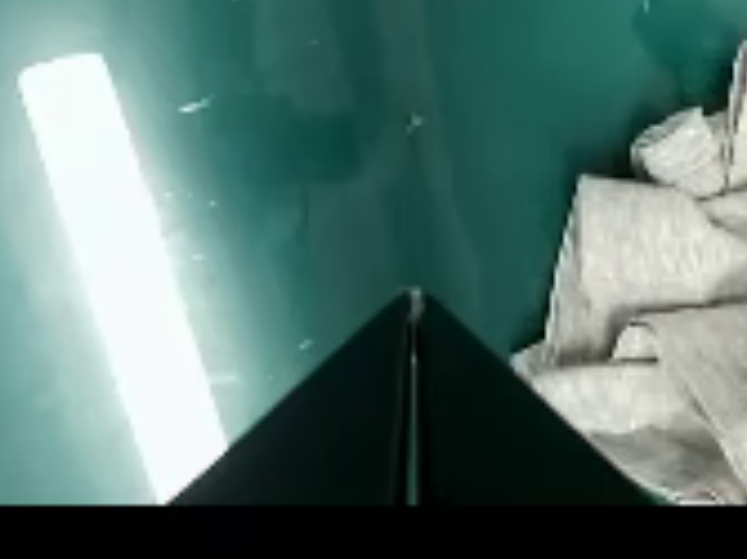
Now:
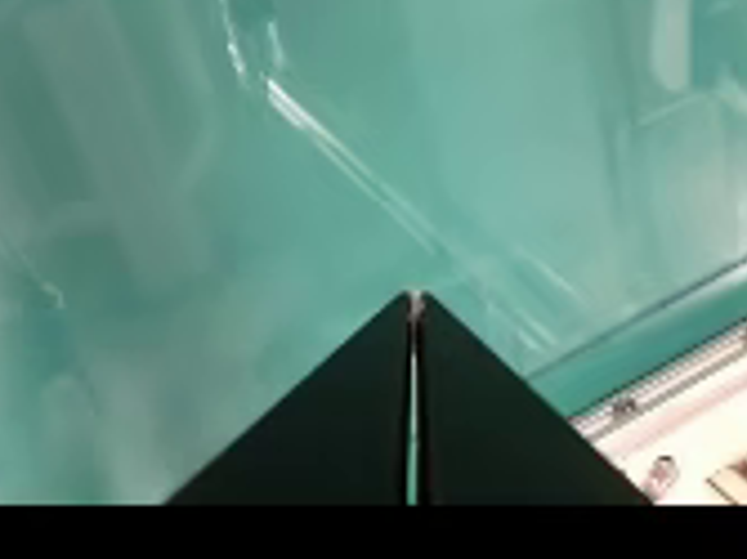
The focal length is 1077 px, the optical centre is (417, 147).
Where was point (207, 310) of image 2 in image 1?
out of view
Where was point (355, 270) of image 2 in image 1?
out of view
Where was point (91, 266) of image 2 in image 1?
out of view
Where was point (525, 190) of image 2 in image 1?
out of view
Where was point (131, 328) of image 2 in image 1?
out of view
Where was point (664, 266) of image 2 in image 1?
out of view
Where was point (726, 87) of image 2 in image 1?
out of view
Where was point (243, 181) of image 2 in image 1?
out of view
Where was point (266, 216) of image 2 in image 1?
out of view
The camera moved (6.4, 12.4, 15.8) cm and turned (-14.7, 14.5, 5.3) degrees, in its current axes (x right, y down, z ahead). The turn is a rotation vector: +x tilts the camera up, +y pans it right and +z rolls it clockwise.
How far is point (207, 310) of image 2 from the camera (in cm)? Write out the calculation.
Same point in image 1: out of view, so can't triangulate
Depth ≈ 35.5 cm
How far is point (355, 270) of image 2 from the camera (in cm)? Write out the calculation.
Same point in image 1: out of view, so can't triangulate
Depth ≈ 37.4 cm
